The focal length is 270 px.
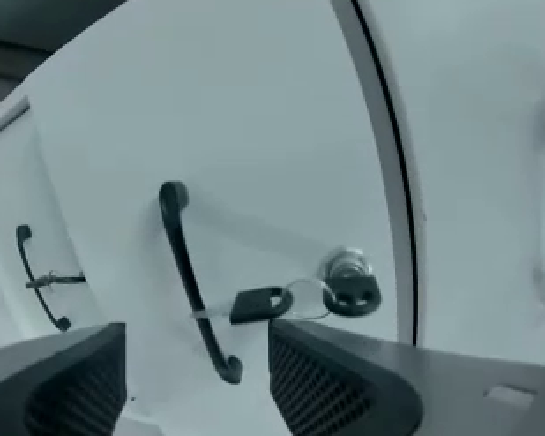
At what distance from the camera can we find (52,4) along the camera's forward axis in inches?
9.60

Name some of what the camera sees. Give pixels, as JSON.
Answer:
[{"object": "lock", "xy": [353, 276]}, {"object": "black fob", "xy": [260, 306]}, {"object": "black bar handle", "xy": [187, 262]}]

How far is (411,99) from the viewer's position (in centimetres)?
9.3

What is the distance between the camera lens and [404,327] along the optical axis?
0.123m

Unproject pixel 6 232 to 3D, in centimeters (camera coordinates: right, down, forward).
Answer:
(-27.4, 2.1, 19.1)

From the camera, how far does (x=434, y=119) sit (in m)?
0.093

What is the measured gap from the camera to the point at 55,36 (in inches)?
12.73

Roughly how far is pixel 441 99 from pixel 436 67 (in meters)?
0.012

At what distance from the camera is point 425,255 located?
10.9cm

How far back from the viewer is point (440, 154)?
0.096 meters

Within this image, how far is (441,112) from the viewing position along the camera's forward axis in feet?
0.301

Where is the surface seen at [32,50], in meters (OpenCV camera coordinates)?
(-0.443, -0.328, 0.316)
